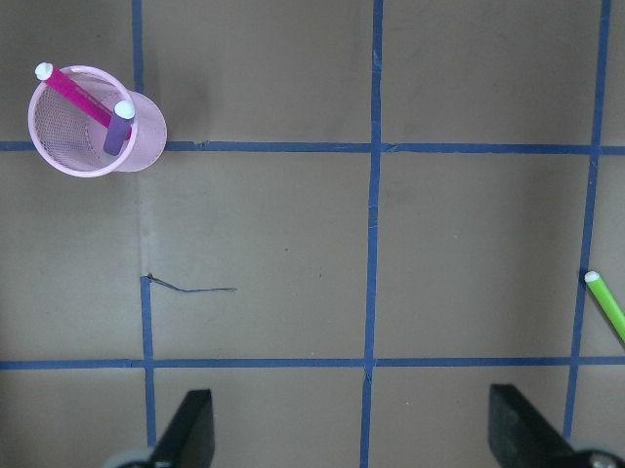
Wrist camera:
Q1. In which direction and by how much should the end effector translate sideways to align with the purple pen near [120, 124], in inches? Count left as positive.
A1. 6.7

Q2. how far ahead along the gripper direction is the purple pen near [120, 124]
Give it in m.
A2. 0.222

